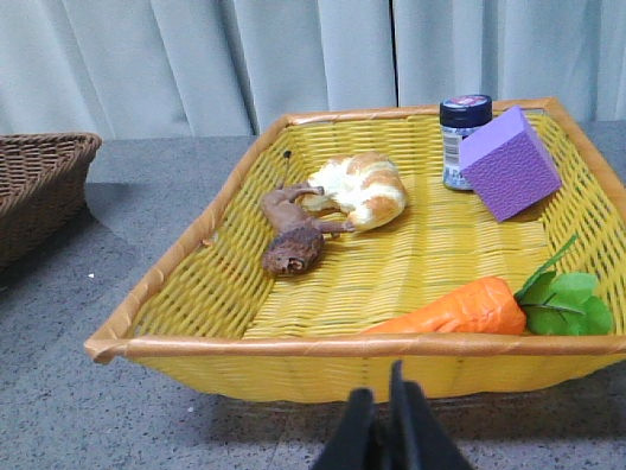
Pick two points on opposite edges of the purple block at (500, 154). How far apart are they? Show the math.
True span: about 7.7 cm
Edges: (482, 127), (532, 204)
Span in the image = sqrt((532 - 482)^2 + (204 - 127)^2) = 92 px
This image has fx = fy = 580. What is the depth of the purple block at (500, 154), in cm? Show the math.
Depth = focal length * true span / span in the image = 580 * 7.7 / 92 = 48.5 cm
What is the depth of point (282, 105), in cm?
75.0
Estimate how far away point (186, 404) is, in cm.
35.9
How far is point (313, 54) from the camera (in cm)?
71.6
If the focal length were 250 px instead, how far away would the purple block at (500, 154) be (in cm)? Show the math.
Depth = focal length * true span / span in the image = 250 * 7.7 / 92 = 20.9 cm
